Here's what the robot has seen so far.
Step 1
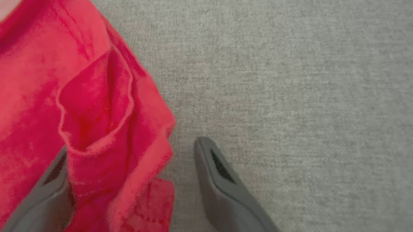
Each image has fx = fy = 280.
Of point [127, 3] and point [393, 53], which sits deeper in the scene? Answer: point [127, 3]
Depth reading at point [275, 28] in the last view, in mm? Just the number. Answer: 117
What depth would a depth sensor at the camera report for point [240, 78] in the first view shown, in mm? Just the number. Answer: 107
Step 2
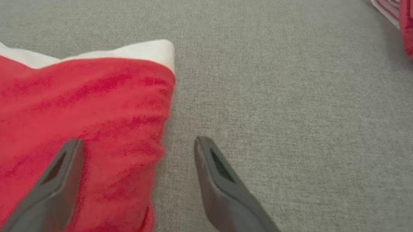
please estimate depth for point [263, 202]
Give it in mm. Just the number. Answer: 141
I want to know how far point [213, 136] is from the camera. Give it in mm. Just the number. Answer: 165
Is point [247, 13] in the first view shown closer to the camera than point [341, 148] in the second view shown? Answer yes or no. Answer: Yes.
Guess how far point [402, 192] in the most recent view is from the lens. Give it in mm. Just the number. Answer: 153
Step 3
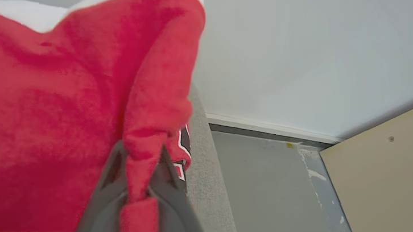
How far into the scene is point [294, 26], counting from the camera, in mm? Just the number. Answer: 489
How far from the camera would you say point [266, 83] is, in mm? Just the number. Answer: 590
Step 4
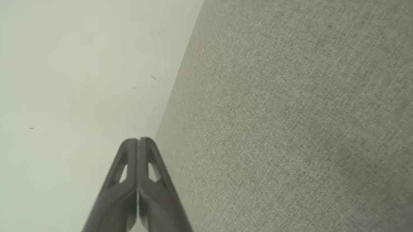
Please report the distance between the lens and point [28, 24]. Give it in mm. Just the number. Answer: 490
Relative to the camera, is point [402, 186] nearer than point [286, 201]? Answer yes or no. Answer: Yes.
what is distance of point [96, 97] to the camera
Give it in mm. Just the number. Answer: 583
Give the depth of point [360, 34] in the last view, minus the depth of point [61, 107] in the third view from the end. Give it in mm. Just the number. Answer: 59
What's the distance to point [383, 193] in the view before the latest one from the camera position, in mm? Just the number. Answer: 815
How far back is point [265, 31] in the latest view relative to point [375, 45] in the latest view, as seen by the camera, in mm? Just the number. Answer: 101
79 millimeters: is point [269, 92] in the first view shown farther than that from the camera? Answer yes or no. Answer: Yes.
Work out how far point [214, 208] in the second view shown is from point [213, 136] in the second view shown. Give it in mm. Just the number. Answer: 78
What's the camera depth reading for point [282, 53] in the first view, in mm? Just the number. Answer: 111
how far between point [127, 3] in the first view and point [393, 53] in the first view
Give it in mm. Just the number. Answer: 110
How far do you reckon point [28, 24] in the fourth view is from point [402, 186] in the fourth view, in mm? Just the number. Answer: 588
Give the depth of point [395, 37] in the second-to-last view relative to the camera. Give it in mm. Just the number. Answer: 560
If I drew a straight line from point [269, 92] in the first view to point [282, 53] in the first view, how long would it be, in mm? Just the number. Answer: 17
